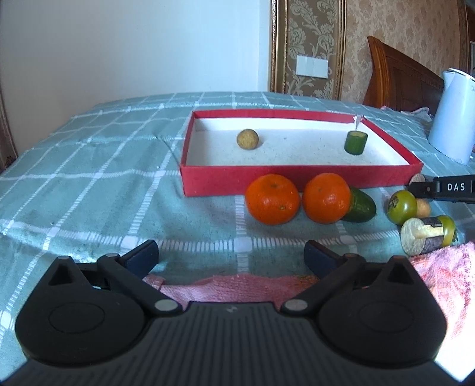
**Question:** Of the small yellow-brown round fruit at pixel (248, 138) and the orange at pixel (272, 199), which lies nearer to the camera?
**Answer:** the orange

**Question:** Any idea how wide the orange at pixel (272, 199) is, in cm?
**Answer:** 4.3 centimeters

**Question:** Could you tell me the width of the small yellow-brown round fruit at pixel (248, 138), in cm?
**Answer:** 2.8 centimeters

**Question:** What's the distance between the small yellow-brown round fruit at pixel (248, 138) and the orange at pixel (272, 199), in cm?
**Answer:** 13.1 centimeters

